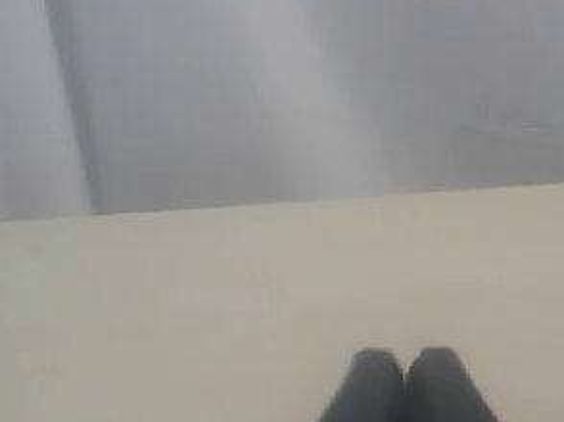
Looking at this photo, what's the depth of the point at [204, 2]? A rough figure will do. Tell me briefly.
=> 84 cm or so.
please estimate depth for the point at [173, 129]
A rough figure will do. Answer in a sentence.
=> Its depth is about 90 cm.
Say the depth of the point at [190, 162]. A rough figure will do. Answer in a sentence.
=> The point at [190, 162] sits about 91 cm away.
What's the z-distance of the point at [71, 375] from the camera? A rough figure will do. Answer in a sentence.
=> That's 60 cm.
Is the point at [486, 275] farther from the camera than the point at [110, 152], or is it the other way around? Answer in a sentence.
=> The point at [110, 152] is the more distant one.
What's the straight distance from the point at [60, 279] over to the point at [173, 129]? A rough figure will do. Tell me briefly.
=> Roughly 23 cm.
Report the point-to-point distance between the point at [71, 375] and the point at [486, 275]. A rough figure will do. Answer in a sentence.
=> It's about 28 cm.
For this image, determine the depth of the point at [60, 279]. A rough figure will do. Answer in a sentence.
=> Its depth is about 71 cm.
